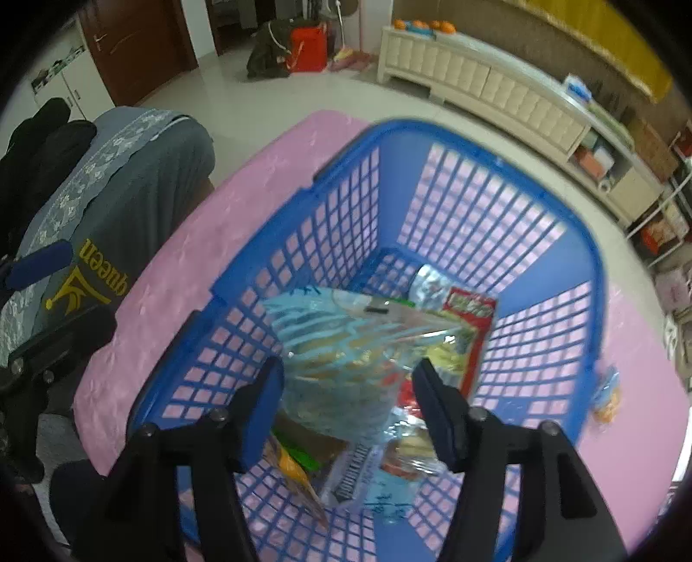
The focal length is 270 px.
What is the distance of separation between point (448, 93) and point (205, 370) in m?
1.514

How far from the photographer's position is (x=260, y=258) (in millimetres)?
106

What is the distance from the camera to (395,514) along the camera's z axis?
0.421 ft

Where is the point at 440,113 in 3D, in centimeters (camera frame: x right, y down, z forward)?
(47.5, -91.4, 104.5)

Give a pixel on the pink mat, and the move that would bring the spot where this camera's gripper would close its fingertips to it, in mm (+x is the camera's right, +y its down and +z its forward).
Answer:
(181, 259), offset (-177, -73, 112)

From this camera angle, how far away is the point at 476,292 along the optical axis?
8.90 inches

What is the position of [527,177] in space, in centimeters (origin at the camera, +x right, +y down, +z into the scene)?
(11.4, -7.3, 12.7)

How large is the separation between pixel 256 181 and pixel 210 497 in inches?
12.20

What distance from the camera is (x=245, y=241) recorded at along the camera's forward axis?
0.822ft

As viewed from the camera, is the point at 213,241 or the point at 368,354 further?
the point at 213,241

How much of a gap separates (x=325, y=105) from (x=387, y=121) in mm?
1225

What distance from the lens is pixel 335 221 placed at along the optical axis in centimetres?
15.0

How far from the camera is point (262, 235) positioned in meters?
0.107

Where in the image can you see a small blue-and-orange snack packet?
[608, 395]

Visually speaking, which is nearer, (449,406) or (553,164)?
(449,406)

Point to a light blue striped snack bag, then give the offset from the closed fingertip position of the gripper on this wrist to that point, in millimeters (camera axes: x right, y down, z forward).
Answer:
(347, 346), offset (-1, -16, -24)

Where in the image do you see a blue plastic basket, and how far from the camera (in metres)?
[358,217], 0.175 metres

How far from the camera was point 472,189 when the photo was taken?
0.515 ft

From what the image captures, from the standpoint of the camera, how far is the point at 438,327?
0.104m

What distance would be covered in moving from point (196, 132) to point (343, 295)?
0.546 m

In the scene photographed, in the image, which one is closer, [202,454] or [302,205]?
[202,454]
